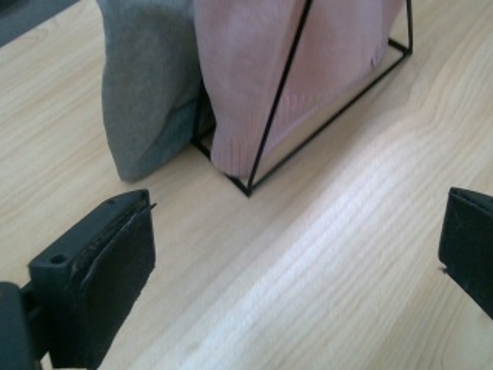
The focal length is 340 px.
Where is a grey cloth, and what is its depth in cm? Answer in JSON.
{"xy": [153, 74], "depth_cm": 19.6}
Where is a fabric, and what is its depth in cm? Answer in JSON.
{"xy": [245, 26], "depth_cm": 14.3}
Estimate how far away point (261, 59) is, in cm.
15.3
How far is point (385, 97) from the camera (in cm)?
26.8
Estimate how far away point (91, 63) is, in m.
0.318
